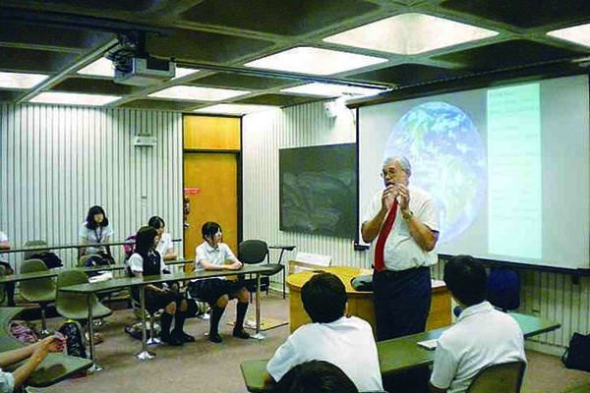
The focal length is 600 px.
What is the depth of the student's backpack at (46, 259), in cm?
696.1
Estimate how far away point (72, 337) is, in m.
4.770
